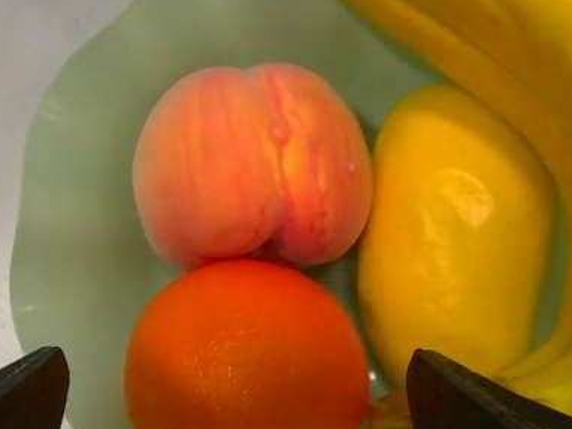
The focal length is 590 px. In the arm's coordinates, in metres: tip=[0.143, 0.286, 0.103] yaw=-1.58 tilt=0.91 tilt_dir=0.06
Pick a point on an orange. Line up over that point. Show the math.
Orange: at (248, 381)
Where the gripper would land: (239, 357)
Gap right in the picture ~ 0.002 m
Gap up in the picture ~ -0.007 m
Picture right, in the arm's axes = (cos(yaw), sin(yaw)) = (cos(-1.58), sin(-1.58)) = (-0.009, -1.000)
Picture up, in the arm's axes = (-sin(yaw), cos(yaw)) = (1.000, -0.009)
Move = gap right * picture right + gap up * picture up = 0.002 * (-0.009, -1.000) + (-0.007) * (1.000, -0.009) = (-0.007, -0.002) m
Goal = tip + move = (0.143, 0.286) + (-0.007, -0.002) = (0.136, 0.284) m
Distance to move = sqrt((-0.007)**2 + (-0.002)**2) = 0.007 m
Lined up to begin with (within 0.02 m)? 0.007 < 0.02, so yes
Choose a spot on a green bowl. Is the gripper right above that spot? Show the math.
Green bowl: at (242, 0)
Where the gripper would land: (239, 357)
Gap right in the picture ~ -0.002 m
Gap up in the picture ~ 0.121 m
Picture right, in the arm's axes = (cos(yaw), sin(yaw)) = (cos(-1.58), sin(-1.58)) = (-0.009, -1.000)
Picture up, in the arm's axes = (-sin(yaw), cos(yaw)) = (1.000, -0.009)
Move = gap right * picture right + gap up * picture up = -0.002 * (-0.009, -1.000) + 0.121 * (1.000, -0.009) = (0.121, 0.001) m
Goal = tip + move = (0.143, 0.286) + (0.121, 0.001) = (0.264, 0.287) m
Distance to move = sqrt(0.121**2 + 0.001**2) = 0.121 m
Lined up (within 0.02 m)? 0.121 >= 0.02, so no
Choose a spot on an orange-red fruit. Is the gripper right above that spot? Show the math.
Orange-red fruit: at (251, 157)
Where the gripper would land: (239, 357)
Gap right in the picture ~ 0.002 m
Gap up in the picture ~ 0.056 m
Picture right, in the arm's axes = (cos(yaw), sin(yaw)) = (cos(-1.58), sin(-1.58)) = (-0.009, -1.000)
Picture up, in the arm's axes = (-sin(yaw), cos(yaw)) = (1.000, -0.009)
Move = gap right * picture right + gap up * picture up = 0.002 * (-0.009, -1.000) + 0.056 * (1.000, -0.009) = (0.056, -0.003) m
Goal = tip + move = (0.143, 0.286) + (0.056, -0.003) = (0.199, 0.283) m
Distance to move = sqrt(0.056**2 + (-0.003)**2) = 0.056 m
Lined up (within 0.02 m)? 0.056 >= 0.02, so no
